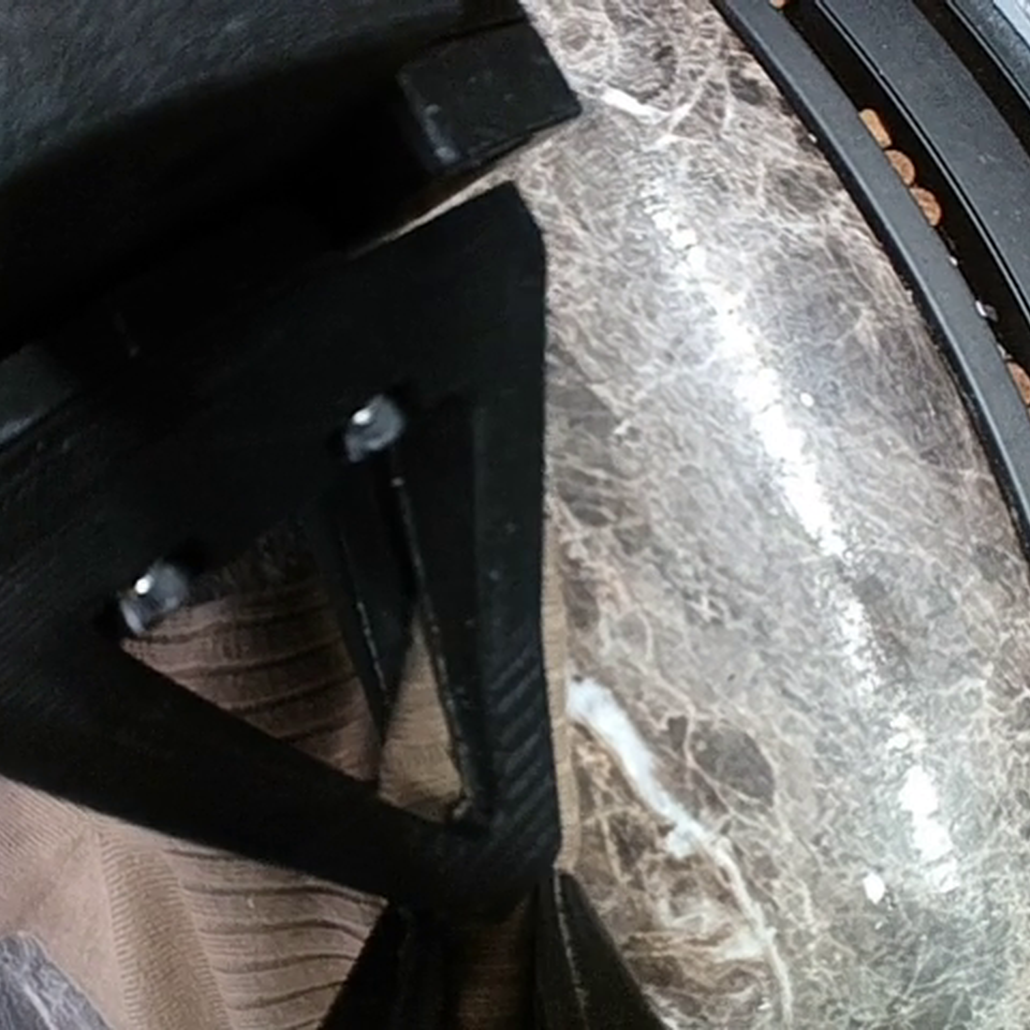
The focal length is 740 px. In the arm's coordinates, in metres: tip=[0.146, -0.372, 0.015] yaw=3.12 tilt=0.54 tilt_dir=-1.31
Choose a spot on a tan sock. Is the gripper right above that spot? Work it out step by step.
Tan sock: pixel (59, 857)
Where the gripper would land: (500, 881)
Offset right in the picture: about -0.087 m
Offset up in the picture: about -0.008 m (measured parallel to the ground, though from here the point appears above the landing spot)
Picture right, in the arm's axes = (cos(yaw), sin(yaw)) = (cos(3.12), sin(3.12)) = (-1.000, 0.022)
Picture up, in the arm's axes = (-sin(yaw), cos(yaw)) = (-0.022, -1.000)
Move = offset right * picture right + offset up * picture up = -0.087 * (-1.000, 0.022) + (-0.008) * (-0.022, -1.000) = (0.087, 0.006) m
New position = tip + move = (0.146, -0.372) + (0.087, 0.006) = (0.233, -0.366) m
Length of the move = sqrt(0.087^2 + 0.006^2) = 0.087 m
Lined up (within 0.02 m)? 0.087 >= 0.02, so no
